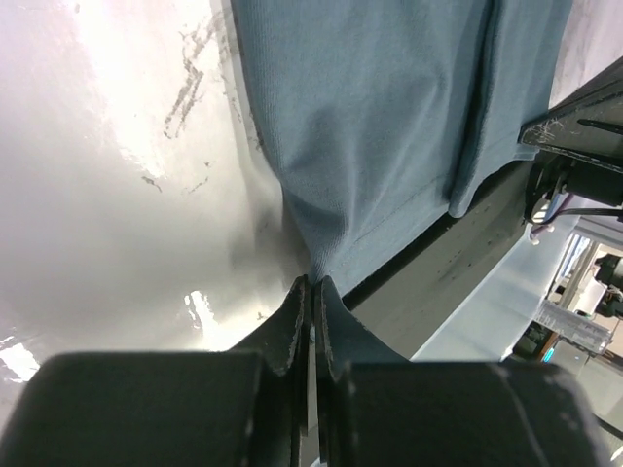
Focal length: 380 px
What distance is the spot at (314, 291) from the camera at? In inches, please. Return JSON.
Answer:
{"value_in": 5}
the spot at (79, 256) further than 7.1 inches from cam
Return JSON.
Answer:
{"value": false}
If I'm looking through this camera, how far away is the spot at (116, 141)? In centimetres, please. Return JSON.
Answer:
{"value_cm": 9}
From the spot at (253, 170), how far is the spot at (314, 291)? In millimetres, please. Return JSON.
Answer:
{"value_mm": 44}
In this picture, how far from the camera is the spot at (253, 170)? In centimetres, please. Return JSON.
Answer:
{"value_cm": 12}
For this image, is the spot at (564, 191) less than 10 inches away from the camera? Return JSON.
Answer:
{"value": false}
